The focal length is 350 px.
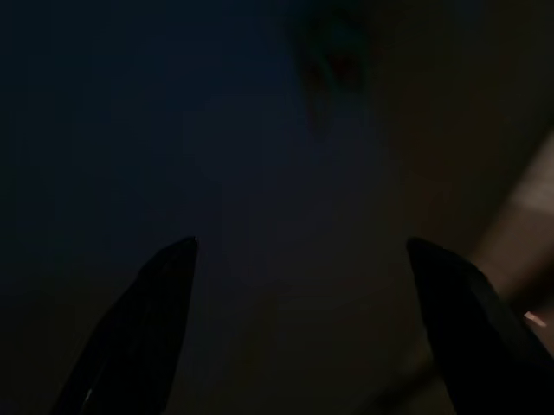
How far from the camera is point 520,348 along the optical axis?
63mm

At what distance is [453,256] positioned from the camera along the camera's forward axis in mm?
88
